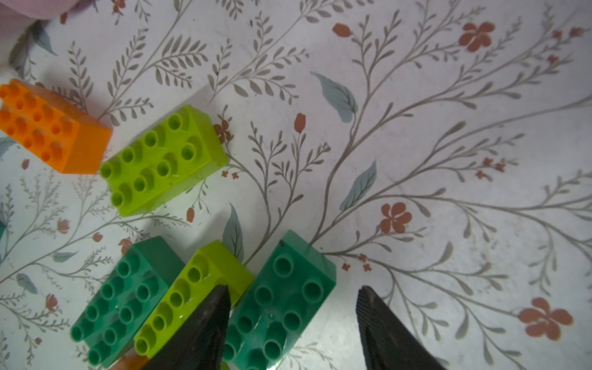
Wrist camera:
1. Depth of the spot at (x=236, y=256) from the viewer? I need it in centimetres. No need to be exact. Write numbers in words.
twelve centimetres
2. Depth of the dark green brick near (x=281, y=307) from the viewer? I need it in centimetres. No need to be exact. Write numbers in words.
ten centimetres
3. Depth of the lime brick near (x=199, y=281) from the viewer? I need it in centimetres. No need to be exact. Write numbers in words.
eleven centimetres
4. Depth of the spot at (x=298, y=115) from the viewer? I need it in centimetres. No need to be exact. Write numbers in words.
twelve centimetres
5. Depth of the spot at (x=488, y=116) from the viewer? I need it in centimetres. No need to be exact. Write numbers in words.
ten centimetres
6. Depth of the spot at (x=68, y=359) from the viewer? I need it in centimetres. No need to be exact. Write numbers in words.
fifteen centimetres
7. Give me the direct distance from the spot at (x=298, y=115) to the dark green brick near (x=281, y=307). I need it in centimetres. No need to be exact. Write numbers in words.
nine centimetres
